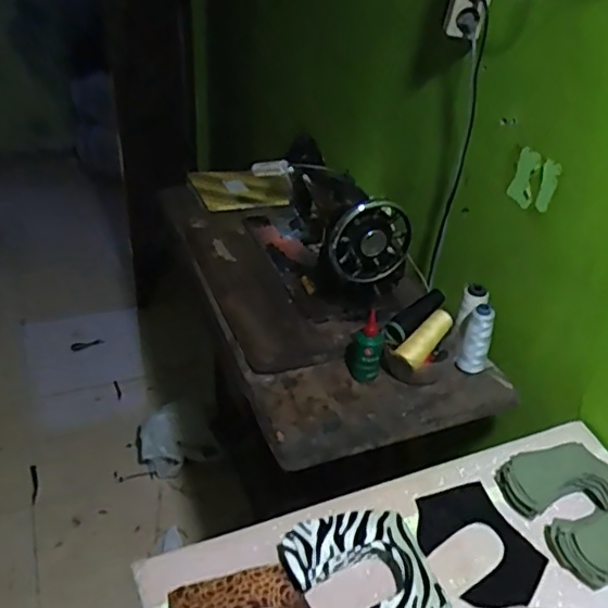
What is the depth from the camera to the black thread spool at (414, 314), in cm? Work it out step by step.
Edges: (386, 342), (440, 291)
Actual size across the view: about 11.5 cm
Size in pixels = sqrt((440 - 386)^2 + (342 - 291)^2) = 74 px
Focal length: about 620 px
Distance from the camera = focal length * actual size / size in pixels = 620 * 11.5 / 74 = 96.4 cm
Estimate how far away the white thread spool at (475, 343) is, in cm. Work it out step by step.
Edges: (481, 303), (469, 374)
Actual size across the view: about 11.1 cm
Size in pixels = sqrt((481 - 469)^2 + (374 - 303)^2) = 72 px
Distance from the camera = focal length * actual size / size in pixels = 620 * 11.1 / 72 = 95.6 cm
